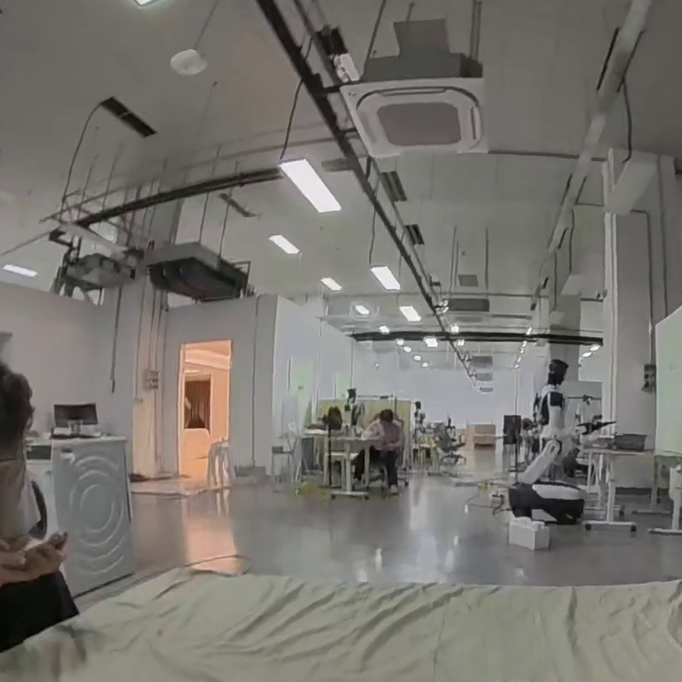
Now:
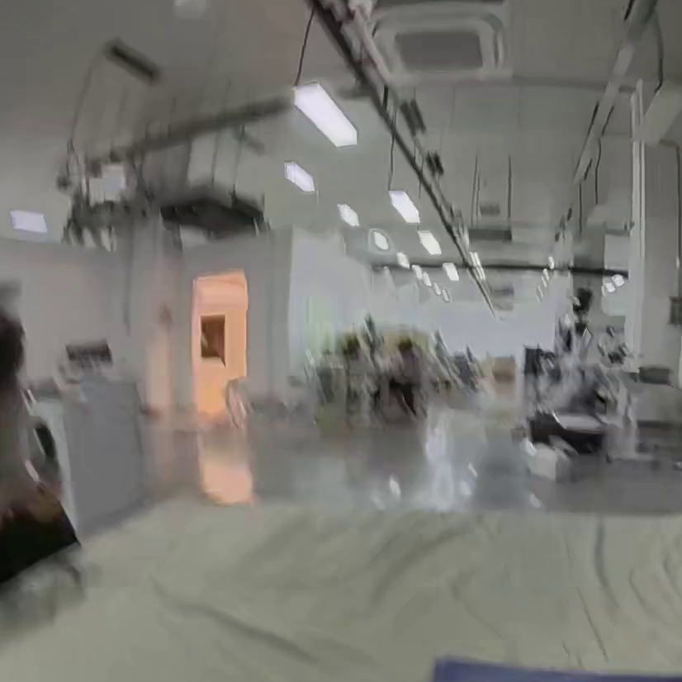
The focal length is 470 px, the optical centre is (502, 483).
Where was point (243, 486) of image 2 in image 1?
[228, 556]
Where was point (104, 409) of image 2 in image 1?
[94, 471]
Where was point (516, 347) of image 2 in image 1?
[495, 415]
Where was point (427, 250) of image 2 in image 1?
[407, 319]
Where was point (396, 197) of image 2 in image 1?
[377, 267]
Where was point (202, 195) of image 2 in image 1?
[189, 255]
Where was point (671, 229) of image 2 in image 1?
[643, 295]
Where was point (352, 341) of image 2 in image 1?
[333, 410]
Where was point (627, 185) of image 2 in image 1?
[600, 253]
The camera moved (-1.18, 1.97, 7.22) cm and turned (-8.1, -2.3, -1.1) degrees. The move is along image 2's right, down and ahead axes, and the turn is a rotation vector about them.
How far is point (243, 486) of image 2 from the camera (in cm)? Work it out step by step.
Match in image 1: (228, 556)
Lens distortion: too large to triangulate
Depth by eye ≈ 302.3 cm
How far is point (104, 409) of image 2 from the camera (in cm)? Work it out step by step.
Match in image 1: (94, 471)
Lens distortion: too large to triangulate
Depth by eye ≈ 189.8 cm
